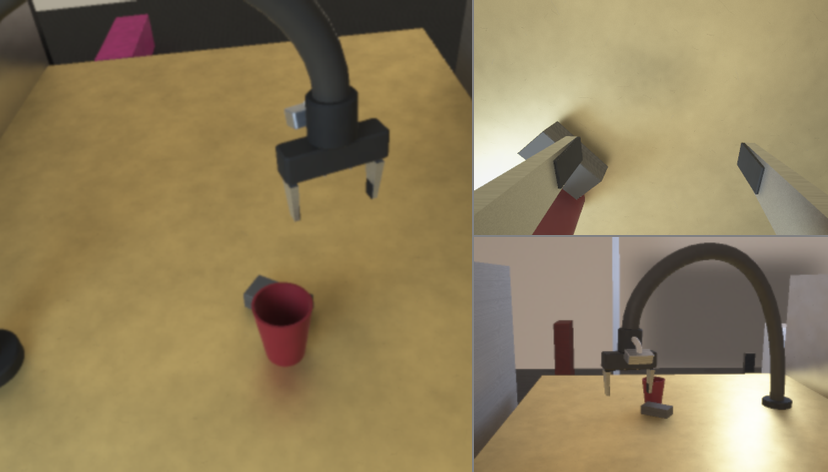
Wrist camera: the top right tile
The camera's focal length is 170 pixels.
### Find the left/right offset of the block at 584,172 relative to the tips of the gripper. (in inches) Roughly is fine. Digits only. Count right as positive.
-3

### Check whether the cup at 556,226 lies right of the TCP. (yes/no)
no

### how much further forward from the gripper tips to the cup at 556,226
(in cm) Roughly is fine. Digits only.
3

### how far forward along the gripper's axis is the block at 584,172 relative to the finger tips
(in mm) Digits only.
61

